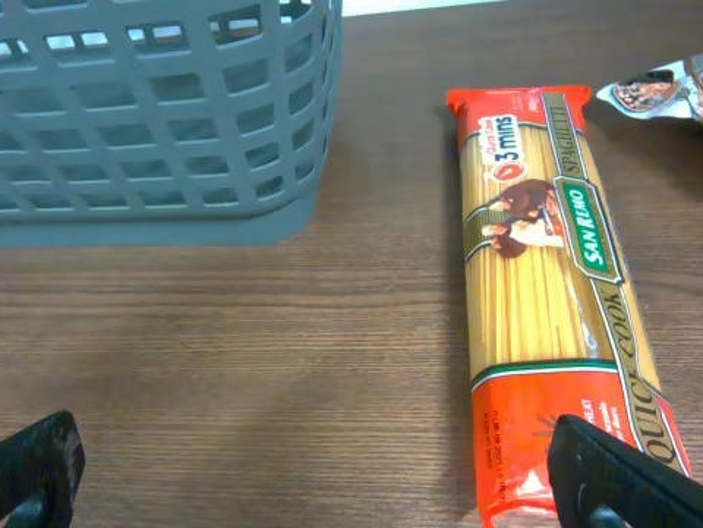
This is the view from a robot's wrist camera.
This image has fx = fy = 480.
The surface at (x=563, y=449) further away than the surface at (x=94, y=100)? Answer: No.
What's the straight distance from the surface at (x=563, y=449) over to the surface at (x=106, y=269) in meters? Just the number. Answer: 0.296
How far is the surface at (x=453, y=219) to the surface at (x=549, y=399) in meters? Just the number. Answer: 0.150
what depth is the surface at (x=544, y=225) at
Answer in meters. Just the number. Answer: 0.254
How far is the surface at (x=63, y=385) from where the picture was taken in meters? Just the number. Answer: 0.248
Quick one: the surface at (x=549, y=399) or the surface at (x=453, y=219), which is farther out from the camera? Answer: surface at (x=453, y=219)
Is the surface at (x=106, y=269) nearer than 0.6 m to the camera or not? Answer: Yes.
